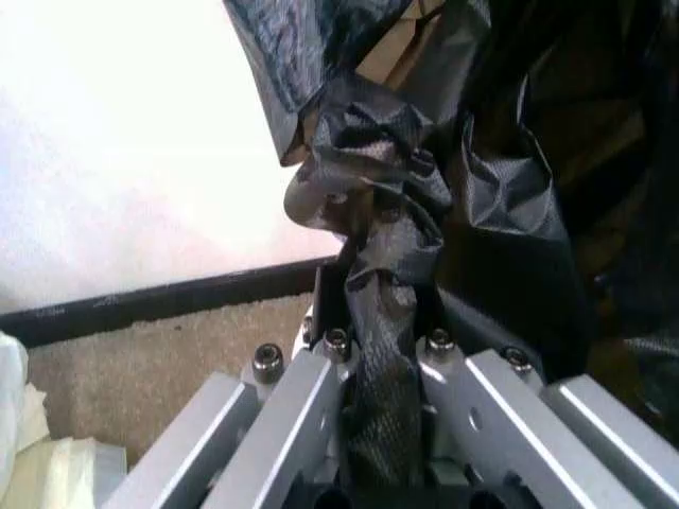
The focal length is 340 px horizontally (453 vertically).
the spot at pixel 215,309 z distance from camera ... 516 millimeters.
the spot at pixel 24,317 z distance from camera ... 435 millimeters.
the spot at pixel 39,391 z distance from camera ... 432 millimeters.
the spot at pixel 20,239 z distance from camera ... 380 millimeters.
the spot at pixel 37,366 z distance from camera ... 446 millimeters.
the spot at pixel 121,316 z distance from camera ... 475 millimeters.
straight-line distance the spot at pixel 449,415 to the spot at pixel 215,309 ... 478 millimeters.
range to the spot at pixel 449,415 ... 88 millimeters.
